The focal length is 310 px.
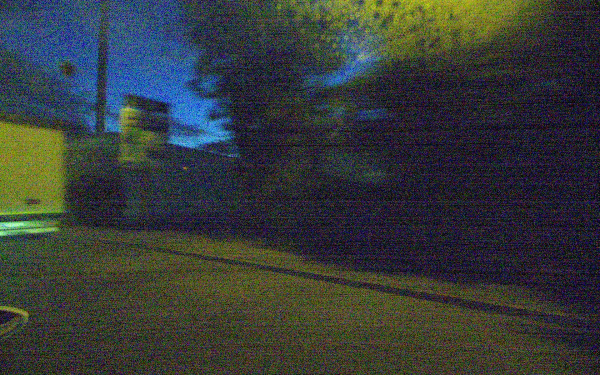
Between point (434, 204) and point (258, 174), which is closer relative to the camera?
point (434, 204)

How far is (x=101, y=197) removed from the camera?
14.2m

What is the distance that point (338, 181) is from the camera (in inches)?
309

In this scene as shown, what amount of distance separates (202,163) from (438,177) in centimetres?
1740

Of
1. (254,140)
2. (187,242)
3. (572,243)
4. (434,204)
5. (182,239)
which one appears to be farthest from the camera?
(254,140)

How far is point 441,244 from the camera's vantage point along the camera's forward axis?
587 centimetres

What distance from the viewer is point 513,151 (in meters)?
5.10

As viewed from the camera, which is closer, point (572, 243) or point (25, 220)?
point (572, 243)

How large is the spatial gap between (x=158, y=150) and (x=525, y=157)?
1321cm

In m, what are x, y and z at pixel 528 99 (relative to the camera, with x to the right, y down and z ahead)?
(3.57, -1.40, 4.81)

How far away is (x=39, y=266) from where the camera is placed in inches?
255

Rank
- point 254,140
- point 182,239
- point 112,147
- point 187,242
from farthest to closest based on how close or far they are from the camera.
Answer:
point 112,147
point 254,140
point 182,239
point 187,242

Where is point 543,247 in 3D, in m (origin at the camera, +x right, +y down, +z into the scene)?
(3.85, 0.82, 4.86)

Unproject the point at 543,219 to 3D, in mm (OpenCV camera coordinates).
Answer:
(3988, 420, 5031)

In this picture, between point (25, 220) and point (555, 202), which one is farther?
point (25, 220)

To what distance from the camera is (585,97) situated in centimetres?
500

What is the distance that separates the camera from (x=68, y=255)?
765 centimetres

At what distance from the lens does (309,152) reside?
9.45m

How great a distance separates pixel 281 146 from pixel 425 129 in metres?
5.30

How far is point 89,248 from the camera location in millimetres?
8711

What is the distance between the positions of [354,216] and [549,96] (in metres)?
4.18

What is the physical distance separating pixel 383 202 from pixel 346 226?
171 cm

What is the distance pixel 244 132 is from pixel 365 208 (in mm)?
5362
